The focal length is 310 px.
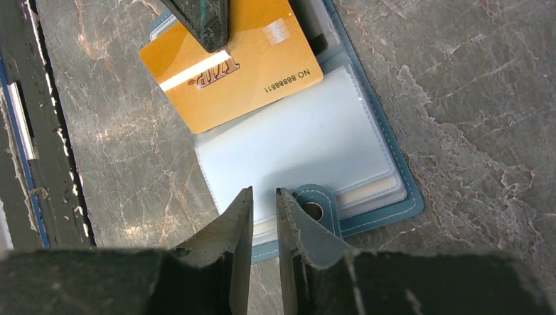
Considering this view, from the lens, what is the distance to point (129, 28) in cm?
20.1

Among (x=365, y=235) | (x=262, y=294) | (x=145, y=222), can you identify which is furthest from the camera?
(x=145, y=222)

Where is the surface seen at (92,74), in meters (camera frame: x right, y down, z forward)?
(-0.137, -0.061, 0.221)

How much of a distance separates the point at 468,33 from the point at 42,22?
29.5cm

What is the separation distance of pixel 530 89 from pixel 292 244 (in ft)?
0.37

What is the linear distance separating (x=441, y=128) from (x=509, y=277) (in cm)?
11.6

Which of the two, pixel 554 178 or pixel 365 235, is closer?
pixel 554 178

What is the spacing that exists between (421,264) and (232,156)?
5.38 inches

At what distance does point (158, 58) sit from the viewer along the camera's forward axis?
0.499ft

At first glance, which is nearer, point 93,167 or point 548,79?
point 548,79

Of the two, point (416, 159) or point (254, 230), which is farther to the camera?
point (254, 230)

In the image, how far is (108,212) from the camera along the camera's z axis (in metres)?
0.23

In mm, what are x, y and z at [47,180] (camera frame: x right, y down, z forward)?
(-200, 20, 258)

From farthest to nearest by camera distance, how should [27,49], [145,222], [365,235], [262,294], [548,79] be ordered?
[27,49]
[145,222]
[262,294]
[365,235]
[548,79]

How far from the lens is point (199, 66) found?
0.15 meters

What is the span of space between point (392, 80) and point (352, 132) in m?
0.03

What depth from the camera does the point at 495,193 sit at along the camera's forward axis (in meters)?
0.13

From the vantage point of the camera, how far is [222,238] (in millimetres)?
84

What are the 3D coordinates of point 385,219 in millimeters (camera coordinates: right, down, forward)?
(50, 29, 144)

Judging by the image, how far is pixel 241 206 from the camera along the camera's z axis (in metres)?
0.11

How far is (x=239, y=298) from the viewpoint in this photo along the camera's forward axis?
0.265 feet

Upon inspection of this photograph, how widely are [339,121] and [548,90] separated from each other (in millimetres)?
78

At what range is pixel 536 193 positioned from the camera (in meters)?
0.12
